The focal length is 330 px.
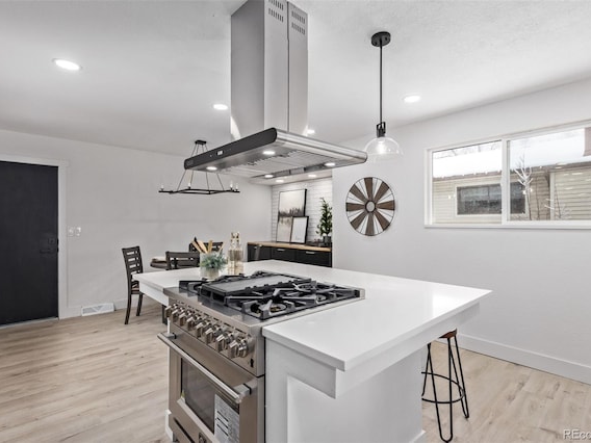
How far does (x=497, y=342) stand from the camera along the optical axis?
3108mm

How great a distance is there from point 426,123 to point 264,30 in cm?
255

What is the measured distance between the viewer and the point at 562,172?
2812mm

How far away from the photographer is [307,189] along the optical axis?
6307 millimetres

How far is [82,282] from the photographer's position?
4.59 metres

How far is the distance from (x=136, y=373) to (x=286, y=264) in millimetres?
1588

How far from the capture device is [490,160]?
10.6 ft

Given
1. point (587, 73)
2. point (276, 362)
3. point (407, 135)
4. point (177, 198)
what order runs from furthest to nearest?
point (177, 198) → point (407, 135) → point (587, 73) → point (276, 362)

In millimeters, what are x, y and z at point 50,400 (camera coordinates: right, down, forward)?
(-1806, 1322, 2408)

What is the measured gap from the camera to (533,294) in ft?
9.47

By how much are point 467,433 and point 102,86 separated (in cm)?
368

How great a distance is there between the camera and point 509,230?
3017 mm

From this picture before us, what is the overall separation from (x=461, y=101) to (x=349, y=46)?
1.54m

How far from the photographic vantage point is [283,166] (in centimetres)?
206

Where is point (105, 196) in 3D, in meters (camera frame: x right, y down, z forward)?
(-2.77, -0.37, 4.76)

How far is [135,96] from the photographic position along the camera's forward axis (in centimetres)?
292

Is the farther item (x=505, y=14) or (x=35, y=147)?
(x=35, y=147)

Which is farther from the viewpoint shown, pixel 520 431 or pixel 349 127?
pixel 349 127

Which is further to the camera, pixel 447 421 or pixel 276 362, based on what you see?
pixel 447 421

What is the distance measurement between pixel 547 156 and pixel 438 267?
143cm

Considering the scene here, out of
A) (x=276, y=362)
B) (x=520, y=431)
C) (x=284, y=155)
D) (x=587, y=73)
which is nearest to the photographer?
(x=276, y=362)

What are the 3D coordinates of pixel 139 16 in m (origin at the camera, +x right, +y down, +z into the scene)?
(-0.86, -1.14, 1.81)

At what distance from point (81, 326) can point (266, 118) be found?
399 centimetres
